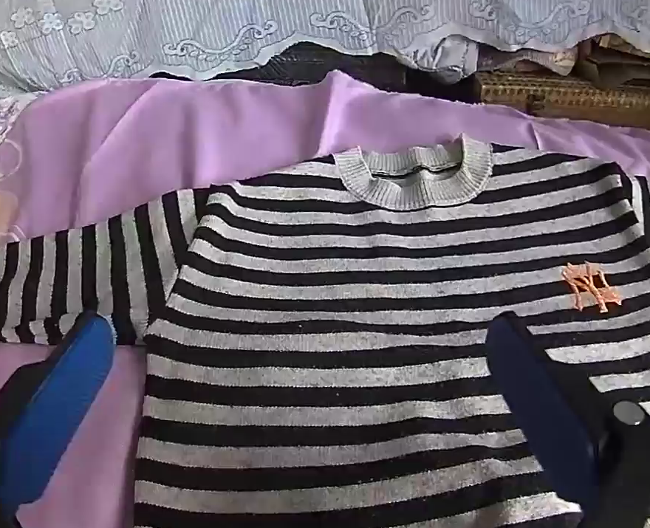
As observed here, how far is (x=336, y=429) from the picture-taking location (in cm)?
25.9

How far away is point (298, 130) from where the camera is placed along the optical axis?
48.5 cm

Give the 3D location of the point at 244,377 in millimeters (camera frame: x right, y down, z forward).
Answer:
(-51, 74, 284)

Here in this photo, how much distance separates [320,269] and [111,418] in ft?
0.638

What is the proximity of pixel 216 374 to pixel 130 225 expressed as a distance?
168 mm

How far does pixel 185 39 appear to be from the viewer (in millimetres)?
589

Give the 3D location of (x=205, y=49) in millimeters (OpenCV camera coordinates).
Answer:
(-176, -315, 599)

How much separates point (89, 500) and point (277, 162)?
34.9 cm

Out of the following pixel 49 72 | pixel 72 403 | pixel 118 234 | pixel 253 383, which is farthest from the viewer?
pixel 49 72

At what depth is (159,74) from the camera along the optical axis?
62.9 centimetres

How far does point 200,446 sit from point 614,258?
359mm

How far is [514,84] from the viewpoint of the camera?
563 millimetres

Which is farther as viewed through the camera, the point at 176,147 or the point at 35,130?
the point at 35,130

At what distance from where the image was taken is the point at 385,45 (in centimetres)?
57.7

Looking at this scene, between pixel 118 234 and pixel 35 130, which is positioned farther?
pixel 35 130

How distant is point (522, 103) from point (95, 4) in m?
0.656

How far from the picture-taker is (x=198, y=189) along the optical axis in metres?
0.393

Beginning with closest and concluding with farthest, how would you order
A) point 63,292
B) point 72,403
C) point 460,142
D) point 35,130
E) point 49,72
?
point 72,403
point 63,292
point 460,142
point 35,130
point 49,72

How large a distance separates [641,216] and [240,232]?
372 millimetres

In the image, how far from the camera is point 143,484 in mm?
226

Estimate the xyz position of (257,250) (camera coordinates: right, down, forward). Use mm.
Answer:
(-56, -11, 372)

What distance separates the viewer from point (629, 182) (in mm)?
363

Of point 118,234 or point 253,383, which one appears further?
point 118,234
